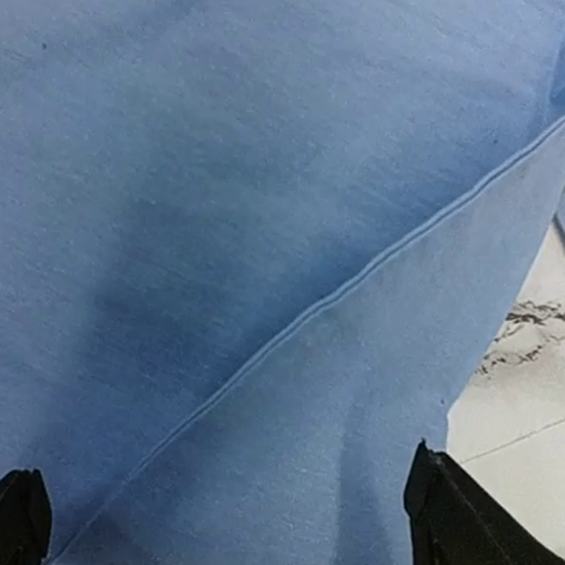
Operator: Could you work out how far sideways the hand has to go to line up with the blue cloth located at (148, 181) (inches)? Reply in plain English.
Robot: Close to 0.8 inches left.
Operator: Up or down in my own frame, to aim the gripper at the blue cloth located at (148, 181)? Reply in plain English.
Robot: Go up.
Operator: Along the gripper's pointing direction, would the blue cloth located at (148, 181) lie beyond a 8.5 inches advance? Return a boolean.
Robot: false
